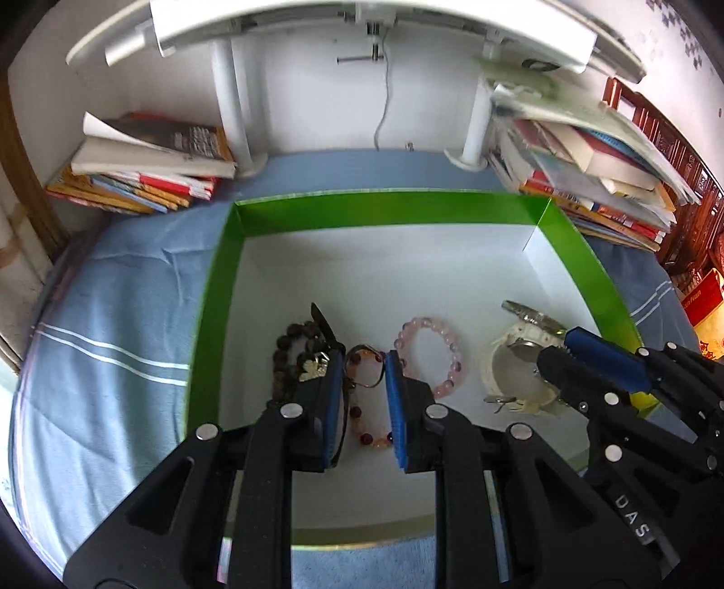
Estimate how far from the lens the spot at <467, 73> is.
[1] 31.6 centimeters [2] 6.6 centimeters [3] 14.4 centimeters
1
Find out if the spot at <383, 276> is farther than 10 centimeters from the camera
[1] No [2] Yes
2
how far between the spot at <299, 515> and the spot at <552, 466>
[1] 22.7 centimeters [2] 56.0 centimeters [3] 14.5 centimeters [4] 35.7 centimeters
3
